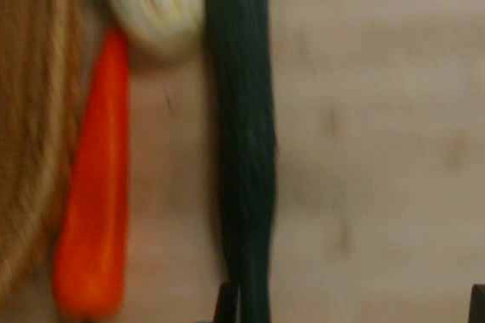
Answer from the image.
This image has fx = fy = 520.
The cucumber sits 0.32m from the camera.
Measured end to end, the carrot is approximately 0.18m.
